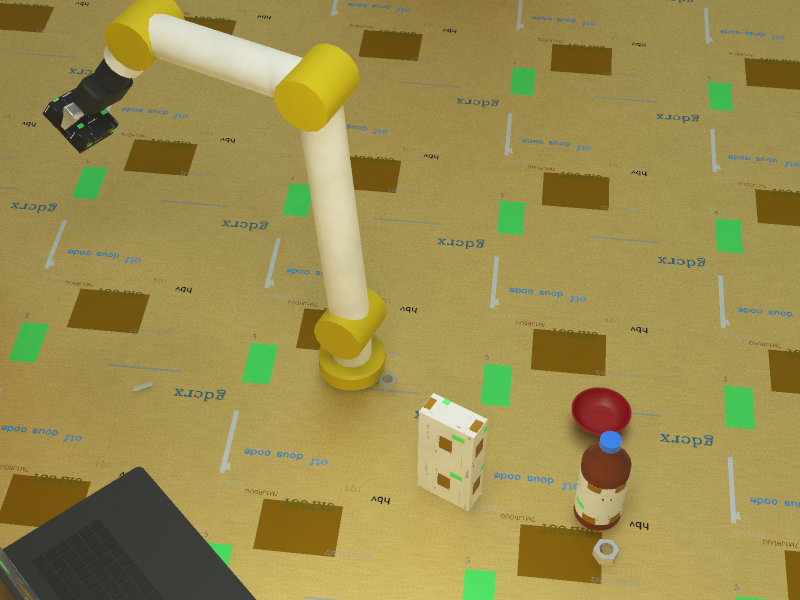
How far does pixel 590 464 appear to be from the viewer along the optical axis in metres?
1.97

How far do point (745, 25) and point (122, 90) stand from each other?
138.2cm

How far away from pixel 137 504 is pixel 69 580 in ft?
0.50

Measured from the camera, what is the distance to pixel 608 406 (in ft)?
7.21

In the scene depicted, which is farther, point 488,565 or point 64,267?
point 64,267

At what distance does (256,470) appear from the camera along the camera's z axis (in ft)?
6.96

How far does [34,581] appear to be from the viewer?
6.485ft

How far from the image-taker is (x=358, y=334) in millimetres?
2129

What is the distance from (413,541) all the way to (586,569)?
25.2 cm

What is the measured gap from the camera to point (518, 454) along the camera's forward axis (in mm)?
2143

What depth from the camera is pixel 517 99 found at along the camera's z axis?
270.6 cm

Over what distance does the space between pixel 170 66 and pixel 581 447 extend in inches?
46.40

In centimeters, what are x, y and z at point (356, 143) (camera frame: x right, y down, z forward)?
(-8.1, -29.2, 261.9)

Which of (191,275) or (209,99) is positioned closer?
(191,275)

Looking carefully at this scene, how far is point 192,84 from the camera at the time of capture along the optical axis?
273.2cm

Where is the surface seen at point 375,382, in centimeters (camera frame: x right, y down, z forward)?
(-3.9, 13.1, 222.9)

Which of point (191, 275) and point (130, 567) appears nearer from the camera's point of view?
point (130, 567)

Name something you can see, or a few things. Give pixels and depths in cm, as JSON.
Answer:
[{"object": "box", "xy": [82, 127], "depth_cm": 212.8}, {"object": "bottle", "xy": [602, 483], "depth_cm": 196.4}]
